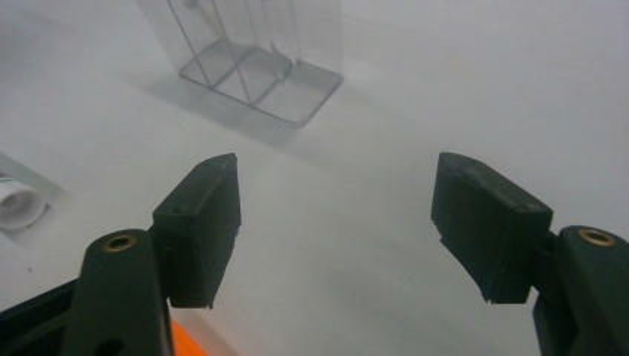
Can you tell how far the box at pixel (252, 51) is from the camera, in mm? 177 mm.
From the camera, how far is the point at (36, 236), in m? 0.189 m.
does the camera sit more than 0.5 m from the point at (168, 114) No.
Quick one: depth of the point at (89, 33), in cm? 31.2 cm.
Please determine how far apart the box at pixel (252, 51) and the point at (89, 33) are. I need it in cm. 24.0 cm.
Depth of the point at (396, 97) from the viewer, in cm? 22.3 cm.
